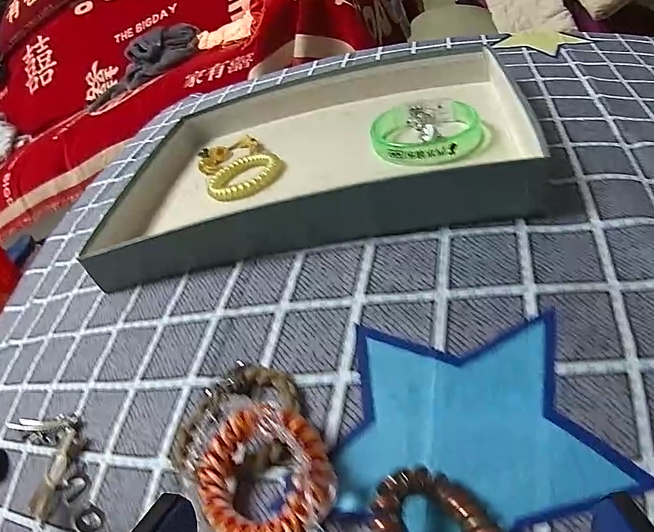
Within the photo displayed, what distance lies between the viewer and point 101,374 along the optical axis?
24.6 cm

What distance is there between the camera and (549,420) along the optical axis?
145 millimetres

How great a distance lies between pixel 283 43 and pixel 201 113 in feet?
2.125

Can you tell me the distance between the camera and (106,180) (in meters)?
0.476

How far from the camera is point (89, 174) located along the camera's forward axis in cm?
133.8

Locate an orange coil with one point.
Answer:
[264,481]

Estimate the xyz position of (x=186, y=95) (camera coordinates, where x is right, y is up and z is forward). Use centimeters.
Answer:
(-37.8, 46.3, 115.8)

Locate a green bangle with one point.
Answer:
[428,137]

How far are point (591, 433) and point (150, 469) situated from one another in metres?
0.183

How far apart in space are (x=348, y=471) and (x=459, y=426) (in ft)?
0.143

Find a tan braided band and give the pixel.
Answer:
(245, 390)

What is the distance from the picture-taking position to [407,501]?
0.141 meters

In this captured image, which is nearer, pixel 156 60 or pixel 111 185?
pixel 111 185

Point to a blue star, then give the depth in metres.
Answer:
(467, 424), 0.155 metres

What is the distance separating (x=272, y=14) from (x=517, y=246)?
0.951 m

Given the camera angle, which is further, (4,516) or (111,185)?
(111,185)

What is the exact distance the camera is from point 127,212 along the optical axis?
0.343m

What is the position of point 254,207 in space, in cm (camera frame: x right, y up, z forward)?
(-3.8, 3.1, 24.3)

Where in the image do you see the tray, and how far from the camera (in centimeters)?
(329, 210), 24.0 centimeters

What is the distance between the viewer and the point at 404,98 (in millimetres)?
381

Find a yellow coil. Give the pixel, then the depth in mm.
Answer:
[247,177], 345 mm

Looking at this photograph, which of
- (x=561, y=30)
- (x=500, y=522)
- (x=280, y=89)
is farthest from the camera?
(x=561, y=30)

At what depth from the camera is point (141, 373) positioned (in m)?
0.234
